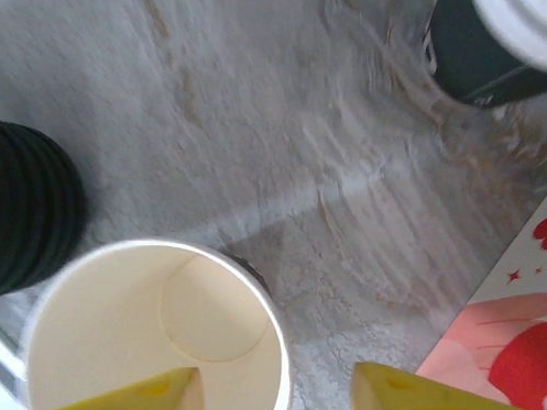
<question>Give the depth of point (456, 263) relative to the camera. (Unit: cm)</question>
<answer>About 23.6 cm.</answer>
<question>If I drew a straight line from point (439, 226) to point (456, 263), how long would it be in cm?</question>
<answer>About 2.2 cm.</answer>
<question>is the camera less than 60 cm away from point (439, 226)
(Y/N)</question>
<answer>Y.</answer>
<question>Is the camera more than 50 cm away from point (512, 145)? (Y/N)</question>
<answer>N.</answer>
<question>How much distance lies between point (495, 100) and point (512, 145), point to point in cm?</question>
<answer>About 4.7 cm.</answer>
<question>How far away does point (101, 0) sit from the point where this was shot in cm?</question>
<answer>About 25.1 cm.</answer>
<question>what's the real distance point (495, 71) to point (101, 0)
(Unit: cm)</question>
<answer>About 21.3 cm.</answer>
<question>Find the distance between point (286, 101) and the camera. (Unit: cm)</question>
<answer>About 24.3 cm.</answer>
